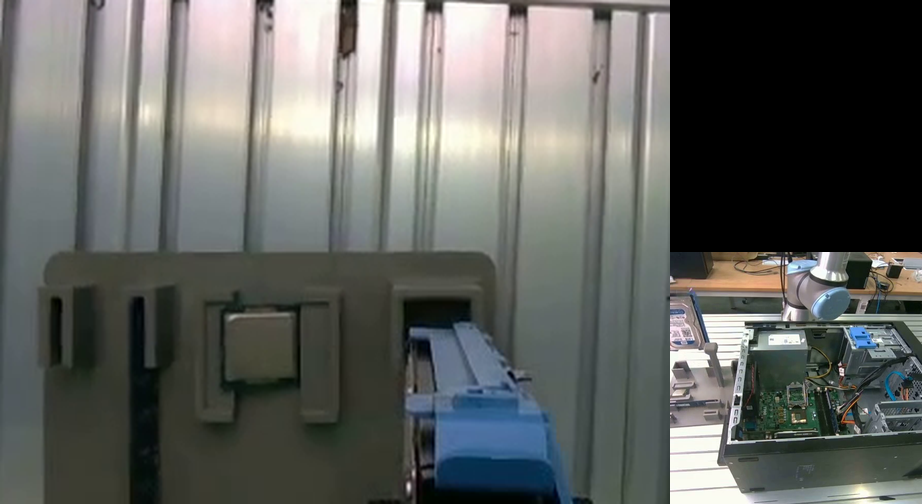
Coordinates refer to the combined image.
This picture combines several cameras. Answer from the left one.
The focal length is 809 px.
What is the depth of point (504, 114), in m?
0.382
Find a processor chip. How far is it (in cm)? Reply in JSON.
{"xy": [260, 344], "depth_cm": 36.0}
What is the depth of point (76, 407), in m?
0.369
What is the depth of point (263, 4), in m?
0.386
